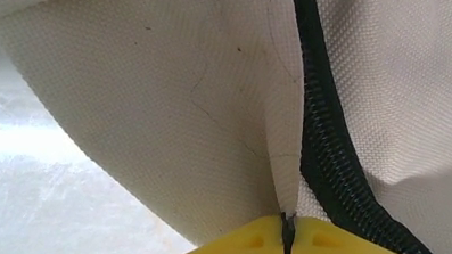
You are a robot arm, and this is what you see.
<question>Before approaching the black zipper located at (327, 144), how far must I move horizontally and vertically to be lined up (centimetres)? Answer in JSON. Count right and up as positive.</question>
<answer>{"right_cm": 0.8, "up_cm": 1.2}</answer>
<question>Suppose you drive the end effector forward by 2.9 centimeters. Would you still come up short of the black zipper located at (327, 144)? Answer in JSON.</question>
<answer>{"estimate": false}</answer>
